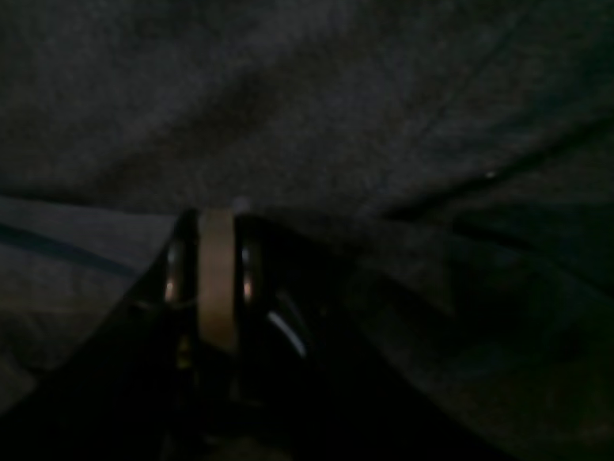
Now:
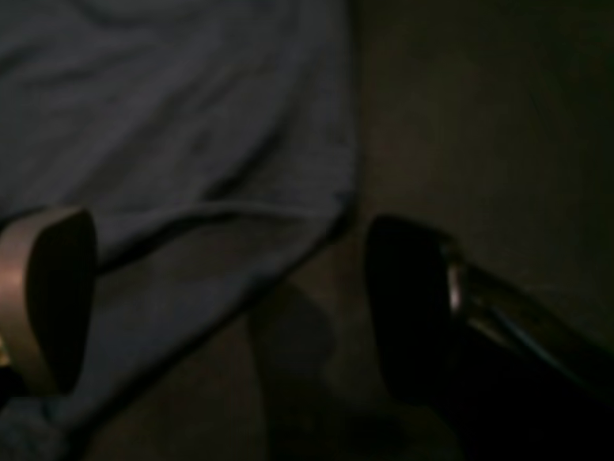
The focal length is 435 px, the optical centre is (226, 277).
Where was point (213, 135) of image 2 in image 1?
[444, 97]
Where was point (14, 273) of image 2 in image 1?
moved
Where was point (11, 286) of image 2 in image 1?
moved
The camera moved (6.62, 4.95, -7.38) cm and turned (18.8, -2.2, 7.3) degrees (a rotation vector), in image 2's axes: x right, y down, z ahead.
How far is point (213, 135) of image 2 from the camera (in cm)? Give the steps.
Match in image 1: (444, 97)
Lens distortion: small
Corrected for the turn = (444, 97) rotated by (-18.8, 2.2, -7.3) degrees = (431, 222)
Disparity in x = 431 - 213 = 218 px
Pixels from centre = 431 - 226 = 205 px
Depth = (focal length · move right - pixels from centre · move ahead) / disparity = (435 · 6.62 - 205 · (-7.38)) / 218 = (2879.7 - (-1512.9)) / 218 = 4392.6 / 218 = 20.1 cm
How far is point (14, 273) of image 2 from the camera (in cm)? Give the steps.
Match in image 1: it moved, so can't triangulate
Depth ≈ 7.1 cm
